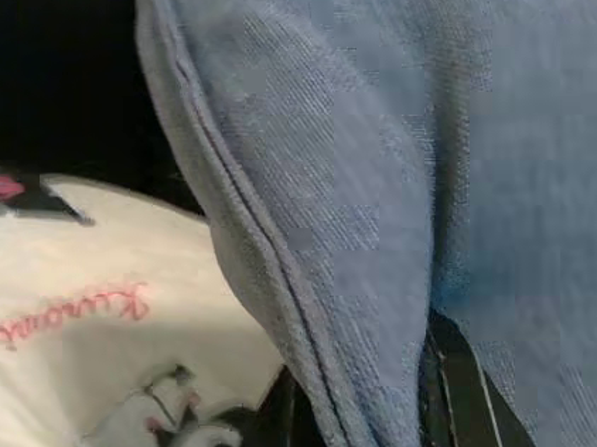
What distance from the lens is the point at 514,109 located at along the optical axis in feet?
0.372

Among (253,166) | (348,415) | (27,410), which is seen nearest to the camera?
(348,415)

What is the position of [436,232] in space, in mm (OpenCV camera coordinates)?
(26, 2, 108)

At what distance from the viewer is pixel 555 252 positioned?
110 mm

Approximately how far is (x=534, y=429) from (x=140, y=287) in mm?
580

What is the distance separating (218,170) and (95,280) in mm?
583

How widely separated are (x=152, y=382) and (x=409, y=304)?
500mm

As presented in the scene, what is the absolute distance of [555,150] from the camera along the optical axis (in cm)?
11.2

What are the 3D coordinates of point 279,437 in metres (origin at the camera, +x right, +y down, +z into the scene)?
(-0.002, 0.026, 0.071)

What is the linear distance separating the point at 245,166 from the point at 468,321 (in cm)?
5.2

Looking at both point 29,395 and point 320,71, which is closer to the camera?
point 320,71

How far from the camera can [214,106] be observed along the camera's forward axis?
0.100 meters

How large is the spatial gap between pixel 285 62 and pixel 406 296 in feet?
0.154

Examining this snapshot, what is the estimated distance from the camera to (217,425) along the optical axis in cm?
51.7

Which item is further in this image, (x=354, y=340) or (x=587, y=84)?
(x=587, y=84)

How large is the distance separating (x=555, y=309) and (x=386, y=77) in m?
0.054

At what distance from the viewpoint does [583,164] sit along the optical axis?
0.369ft

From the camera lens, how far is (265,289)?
0.079 m

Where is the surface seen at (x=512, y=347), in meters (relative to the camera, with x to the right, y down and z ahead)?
(0.040, 0.023, 0.107)

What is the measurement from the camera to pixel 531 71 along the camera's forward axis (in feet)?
0.381

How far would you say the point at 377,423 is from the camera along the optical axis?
0.226ft

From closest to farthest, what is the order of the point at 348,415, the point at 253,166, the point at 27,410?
the point at 348,415
the point at 253,166
the point at 27,410

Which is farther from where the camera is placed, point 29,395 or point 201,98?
point 29,395
